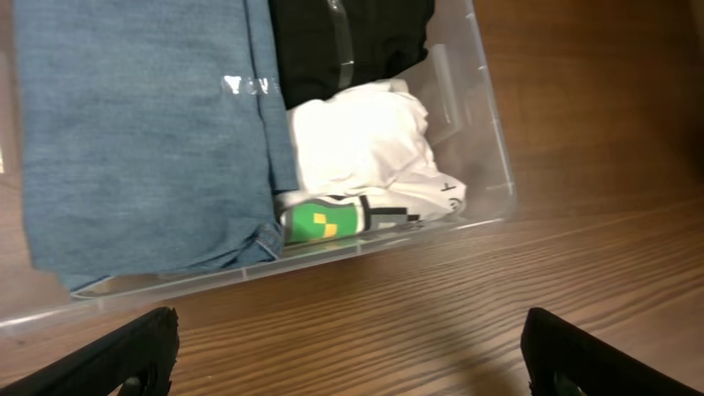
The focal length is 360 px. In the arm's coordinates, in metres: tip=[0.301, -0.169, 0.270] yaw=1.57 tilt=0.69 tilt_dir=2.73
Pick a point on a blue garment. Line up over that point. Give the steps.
Blue garment: at (160, 164)
Spot straight below the gripper: (264, 277)
Offset right in the picture ≈ -0.081 m
Offset up in the picture ≈ 0.079 m
Picture right, in the arm's axes = (cos(yaw), sin(yaw)) = (cos(1.57), sin(1.57)) = (0.001, 1.000)
Picture up, in the arm's axes = (-sin(yaw), cos(yaw)) = (-1.000, 0.001)
Move = offset right × picture right + offset up × picture up = -0.081 × (0.001, 1.000) + 0.079 × (-1.000, 0.001) = (-0.079, -0.081) m
Target = tip + move = (0.301, -0.169) + (-0.079, -0.081) = (0.222, -0.250) m
Distance to move = √((-0.079)² + (-0.081)²) = 0.113 m
Lined up to begin with (within 0.02 m)? 0.113 ≥ 0.02, so no
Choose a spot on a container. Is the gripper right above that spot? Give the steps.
Container: at (448, 80)
Spot straight below the gripper: (264, 277)
Offset right in the picture ≈ 0.157 m
Offset up in the picture ≈ 0.188 m
Picture right, in the arm's axes = (cos(yaw), sin(yaw)) = (cos(1.57), sin(1.57)) = (0.001, 1.000)
Picture up, in the arm's axes = (-sin(yaw), cos(yaw)) = (-1.000, 0.001)
Move = offset right × picture right + offset up × picture up = 0.157 × (0.001, 1.000) + 0.188 × (-1.000, 0.001) = (-0.188, 0.157) m
Target = tip + move = (0.301, -0.169) + (-0.188, 0.157) = (0.113, -0.012) m
Distance to move = √((-0.188)² + 0.157²) = 0.245 m
Lined up (within 0.02 m)? 0.245 ≥ 0.02, so no
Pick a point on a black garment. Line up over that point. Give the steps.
Black garment: at (387, 22)
Spot straight below the gripper: (264, 277)
Offset right in the picture ≈ 0.084 m
Offset up in the picture ≈ 0.220 m
Picture right, in the arm's axes = (cos(yaw), sin(yaw)) = (cos(1.57), sin(1.57)) = (0.001, 1.000)
Picture up, in the arm's axes = (-sin(yaw), cos(yaw)) = (-1.000, 0.001)
Move = offset right × picture right + offset up × picture up = 0.084 × (0.001, 1.000) + 0.220 × (-1.000, 0.001) = (-0.220, 0.084) m
Target = tip + move = (0.301, -0.169) + (-0.220, 0.084) = (0.081, -0.085) m
Distance to move = √((-0.220)² + 0.084²) = 0.235 m
Lined up to begin with (within 0.02 m)? 0.235 ≥ 0.02, so no
